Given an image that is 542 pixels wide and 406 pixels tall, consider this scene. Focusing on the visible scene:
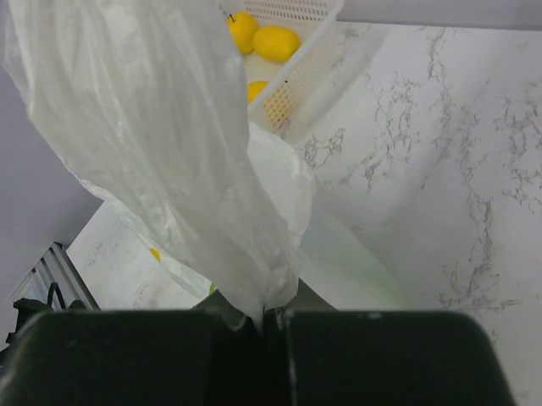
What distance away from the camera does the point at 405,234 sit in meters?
0.400

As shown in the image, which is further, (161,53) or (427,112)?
(427,112)

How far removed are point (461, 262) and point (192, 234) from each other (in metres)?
0.360

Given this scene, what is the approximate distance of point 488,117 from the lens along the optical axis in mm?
417

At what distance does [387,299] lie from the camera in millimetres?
360

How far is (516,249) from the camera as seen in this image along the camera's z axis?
1.114ft

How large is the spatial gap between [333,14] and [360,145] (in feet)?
0.658

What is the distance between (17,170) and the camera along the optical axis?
25.93 inches

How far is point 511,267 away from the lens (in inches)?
13.17

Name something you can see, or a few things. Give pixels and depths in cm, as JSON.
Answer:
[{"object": "bag", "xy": [229, 195], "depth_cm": 8.9}]

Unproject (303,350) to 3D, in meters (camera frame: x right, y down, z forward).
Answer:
(0.003, 0.014, 0.032)

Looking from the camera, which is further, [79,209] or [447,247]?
[79,209]

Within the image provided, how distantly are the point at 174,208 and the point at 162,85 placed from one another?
31mm

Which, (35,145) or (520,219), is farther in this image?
(35,145)

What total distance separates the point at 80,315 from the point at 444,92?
531 mm

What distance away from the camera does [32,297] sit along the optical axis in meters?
0.703

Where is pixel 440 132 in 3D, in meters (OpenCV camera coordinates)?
(0.228, -0.095, 0.438)

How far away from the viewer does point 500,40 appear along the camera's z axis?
0.457 meters
